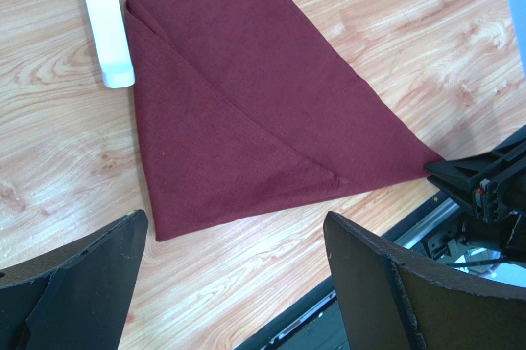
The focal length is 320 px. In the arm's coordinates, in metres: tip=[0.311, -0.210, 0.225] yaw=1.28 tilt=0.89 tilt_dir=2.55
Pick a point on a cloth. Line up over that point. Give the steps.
Cloth: pixel (272, 135)
Where the gripper would land: (168, 189)
Error right in the image: about 0.126 m
Error up in the image: about 0.065 m
Image right, in the arm's axes = (cos(yaw), sin(yaw)) = (cos(1.28), sin(1.28)) = (0.287, 0.958)
Image up, in the arm's axes = (-sin(yaw), cos(yaw)) = (-0.958, 0.287)
Move = error right * image right + error up * image up = 0.126 * (0.287, 0.958) + 0.065 * (-0.958, 0.287) = (-0.026, 0.139) m
New position = tip + move = (0.311, -0.210) + (-0.026, 0.139) = (0.285, -0.071) m
Length of the move = sqrt((-0.026)^2 + 0.139^2) = 0.141 m
Already lined up (within 0.02 m)? 0.141 >= 0.02, so no
